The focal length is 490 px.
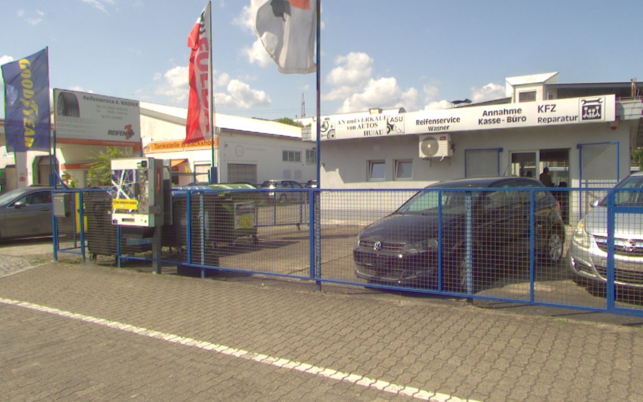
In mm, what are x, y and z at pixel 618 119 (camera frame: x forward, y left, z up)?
(12301, -7587, 2010)

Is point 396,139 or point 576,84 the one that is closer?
point 396,139

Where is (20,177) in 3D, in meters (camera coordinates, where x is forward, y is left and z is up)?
(28.44, 17.08, 1.30)

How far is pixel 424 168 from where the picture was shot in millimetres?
15314

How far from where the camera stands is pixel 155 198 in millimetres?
7657

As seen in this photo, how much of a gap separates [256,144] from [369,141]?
17734 mm

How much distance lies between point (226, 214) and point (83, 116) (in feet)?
11.5

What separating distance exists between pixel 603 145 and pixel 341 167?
7932 millimetres

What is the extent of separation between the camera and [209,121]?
13.0m

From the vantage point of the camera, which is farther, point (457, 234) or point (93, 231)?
point (93, 231)

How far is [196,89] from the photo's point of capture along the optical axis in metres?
12.4

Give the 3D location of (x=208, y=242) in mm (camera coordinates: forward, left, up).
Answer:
(8129, 1847, -647)

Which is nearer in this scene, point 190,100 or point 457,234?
point 457,234

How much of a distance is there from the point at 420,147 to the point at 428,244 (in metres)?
9.11

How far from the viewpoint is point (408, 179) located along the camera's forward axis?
620 inches

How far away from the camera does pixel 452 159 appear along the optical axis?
1484 centimetres

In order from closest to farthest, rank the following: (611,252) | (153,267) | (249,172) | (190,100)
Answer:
(611,252) < (153,267) < (190,100) < (249,172)

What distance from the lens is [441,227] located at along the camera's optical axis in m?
5.37

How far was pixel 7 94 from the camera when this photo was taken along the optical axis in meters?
16.9

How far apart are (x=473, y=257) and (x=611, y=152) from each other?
948 centimetres

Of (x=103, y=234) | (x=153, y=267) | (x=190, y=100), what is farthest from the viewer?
(x=190, y=100)

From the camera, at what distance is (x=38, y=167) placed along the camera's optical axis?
42299 mm

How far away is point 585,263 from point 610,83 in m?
73.6
